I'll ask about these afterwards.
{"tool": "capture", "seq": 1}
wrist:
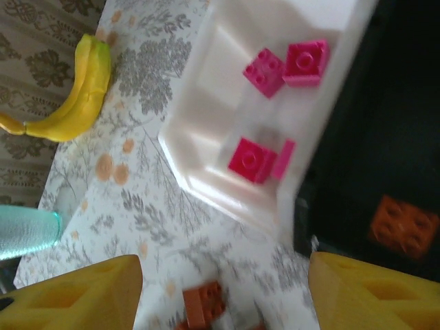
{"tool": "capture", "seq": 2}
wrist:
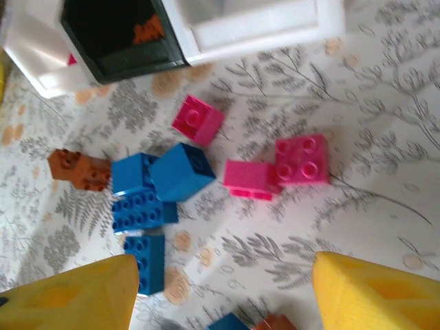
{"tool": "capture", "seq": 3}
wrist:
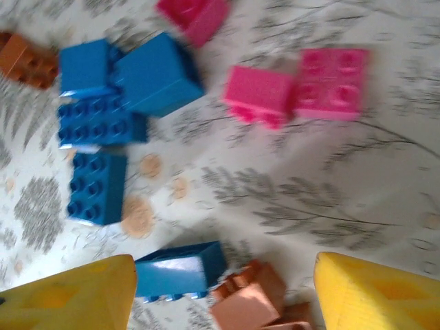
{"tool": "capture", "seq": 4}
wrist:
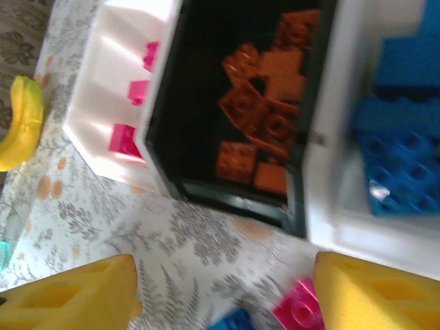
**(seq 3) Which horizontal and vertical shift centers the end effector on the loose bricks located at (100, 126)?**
left: 8.0 centimeters, up: 2.0 centimeters

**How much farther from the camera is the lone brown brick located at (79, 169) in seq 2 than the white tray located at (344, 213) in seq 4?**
12.1 centimeters

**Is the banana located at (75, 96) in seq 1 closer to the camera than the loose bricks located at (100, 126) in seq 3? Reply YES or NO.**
NO

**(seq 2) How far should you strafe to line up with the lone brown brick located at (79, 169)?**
left: 14.7 centimeters

